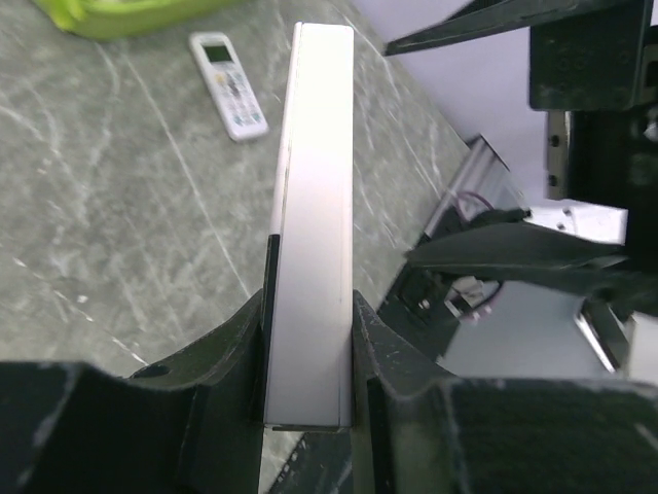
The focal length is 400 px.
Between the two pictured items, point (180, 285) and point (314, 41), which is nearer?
point (314, 41)

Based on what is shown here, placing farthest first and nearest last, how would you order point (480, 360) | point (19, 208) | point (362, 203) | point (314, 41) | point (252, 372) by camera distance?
1. point (480, 360)
2. point (362, 203)
3. point (19, 208)
4. point (314, 41)
5. point (252, 372)

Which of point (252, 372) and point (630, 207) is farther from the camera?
point (630, 207)

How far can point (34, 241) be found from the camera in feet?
1.132

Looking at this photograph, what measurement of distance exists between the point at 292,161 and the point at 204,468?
0.089 m

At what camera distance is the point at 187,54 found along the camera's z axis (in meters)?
0.467

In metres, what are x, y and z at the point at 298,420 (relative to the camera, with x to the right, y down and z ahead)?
(-0.007, 0.040, 0.095)

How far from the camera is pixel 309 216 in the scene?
0.117 meters

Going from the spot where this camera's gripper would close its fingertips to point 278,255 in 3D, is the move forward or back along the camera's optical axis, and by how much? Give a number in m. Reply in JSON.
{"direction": "back", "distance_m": 0.037}

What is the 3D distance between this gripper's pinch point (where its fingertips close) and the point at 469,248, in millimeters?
81

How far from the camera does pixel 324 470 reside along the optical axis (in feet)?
1.417

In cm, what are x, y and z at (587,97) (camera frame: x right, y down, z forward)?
(10.9, -6.4, 16.7)

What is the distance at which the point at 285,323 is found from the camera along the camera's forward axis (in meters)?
0.103

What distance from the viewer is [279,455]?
0.413 m

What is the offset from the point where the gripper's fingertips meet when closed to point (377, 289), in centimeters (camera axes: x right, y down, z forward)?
(7.2, 3.5, 38.3)

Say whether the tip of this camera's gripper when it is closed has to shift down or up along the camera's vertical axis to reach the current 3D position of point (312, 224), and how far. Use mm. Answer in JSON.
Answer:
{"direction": "up", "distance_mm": 25}

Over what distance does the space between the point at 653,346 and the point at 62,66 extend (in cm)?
124.4

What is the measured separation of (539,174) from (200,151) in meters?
0.610

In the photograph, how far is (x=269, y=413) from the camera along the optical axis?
96 millimetres

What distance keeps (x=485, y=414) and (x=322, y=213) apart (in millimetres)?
90

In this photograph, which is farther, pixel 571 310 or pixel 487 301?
pixel 571 310

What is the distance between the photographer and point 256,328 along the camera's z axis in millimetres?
104

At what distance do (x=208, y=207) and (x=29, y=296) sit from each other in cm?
18.0

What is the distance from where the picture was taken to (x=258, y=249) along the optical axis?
1.495ft

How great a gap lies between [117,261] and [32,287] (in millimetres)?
69

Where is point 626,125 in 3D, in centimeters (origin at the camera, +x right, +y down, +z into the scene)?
(12.9, -5.4, 17.2)

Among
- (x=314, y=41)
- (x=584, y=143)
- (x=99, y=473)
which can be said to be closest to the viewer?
(x=99, y=473)
